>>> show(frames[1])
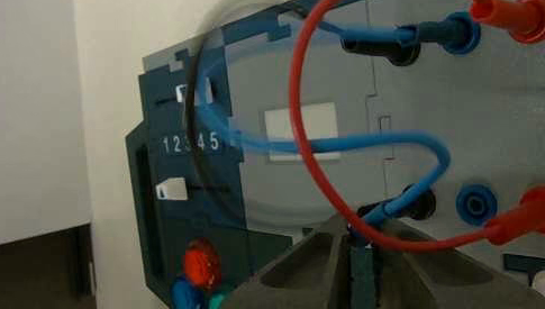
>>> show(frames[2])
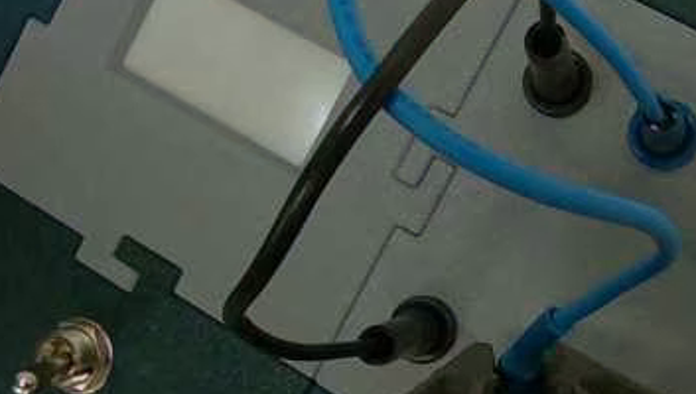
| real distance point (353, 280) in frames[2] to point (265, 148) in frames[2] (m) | 0.034 |
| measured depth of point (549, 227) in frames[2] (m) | 0.162 |
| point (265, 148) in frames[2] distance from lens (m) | 0.183 |
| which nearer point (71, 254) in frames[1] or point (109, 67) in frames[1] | point (109, 67) in frames[1] |
